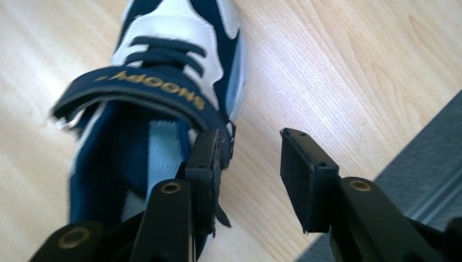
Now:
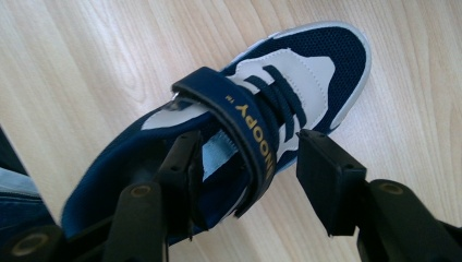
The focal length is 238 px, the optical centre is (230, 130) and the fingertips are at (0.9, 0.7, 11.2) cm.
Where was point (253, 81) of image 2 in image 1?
[132, 59]
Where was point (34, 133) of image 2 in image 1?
out of view
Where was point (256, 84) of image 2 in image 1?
[137, 59]
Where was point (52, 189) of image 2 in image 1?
out of view
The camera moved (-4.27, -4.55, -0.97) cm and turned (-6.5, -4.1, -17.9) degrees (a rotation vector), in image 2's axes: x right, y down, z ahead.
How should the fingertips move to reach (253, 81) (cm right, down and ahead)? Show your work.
Same point in image 1: (132, 59)
Lens distortion: small
Corrected for the turn = (132, 59) rotated by (6.5, 4.1, 17.9) degrees = (178, 6)
Disparity in x = 178 - 253 = -75 px
Pixels from centre = 178 - 230 = -52 px
Depth = (focal length * move right - pixels from centre * move ahead) / disparity = (238 * (-4.27) - (-52) * (-0.97)) / (-75) = (-1016.26 - 50.44) / (-75) = -1066.7 / (-75) = 14.2 cm
Right of the camera = (x - centre x) * depth / focal length = (253 - 230) * 14.2 / 238 = 1.4 cm
Down from the camera = (y - centre y) * depth / focal length = (81 - 130) * 14.2 / 238 = -2.9 cm
From the fingertips = (right, down, depth) - fingertips = (1.4, -2.9, 14.2) - (0.9, 0.7, 11.2) = (0.5, -3.6, 3.0) cm
If I closed now, would that point be between the fingertips? no
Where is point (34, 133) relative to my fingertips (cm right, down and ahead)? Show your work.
Same point in image 1: out of view, so can't triangulate
Depth by eye: about 20.1 cm
Right of the camera: about -16.8 cm
Down from the camera: about 0.3 cm
From the fingertips = (right, down, depth) - fingertips = (-16.8, 0.3, 20.1) - (0.9, 0.7, 11.2) = (-17.7, -0.4, 8.9) cm
If I closed now, would that point be between the fingertips? no
